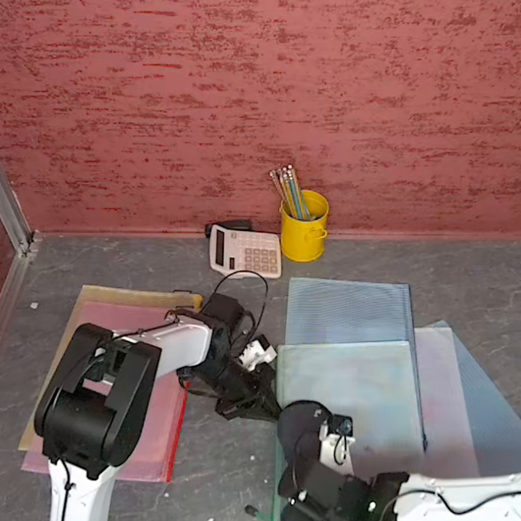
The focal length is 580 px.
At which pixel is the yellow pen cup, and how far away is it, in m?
(304, 230), 1.136 m
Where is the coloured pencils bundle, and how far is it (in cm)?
(284, 180), 109.8 cm
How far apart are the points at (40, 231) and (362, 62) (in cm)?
76.4
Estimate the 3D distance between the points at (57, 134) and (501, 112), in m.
0.805
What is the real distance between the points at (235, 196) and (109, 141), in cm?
26.3
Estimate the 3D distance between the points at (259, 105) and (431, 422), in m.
0.617
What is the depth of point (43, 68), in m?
0.969
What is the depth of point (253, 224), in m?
1.243
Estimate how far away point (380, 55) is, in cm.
94.5
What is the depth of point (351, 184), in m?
1.151
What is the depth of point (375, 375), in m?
1.037
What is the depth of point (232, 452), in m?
0.932
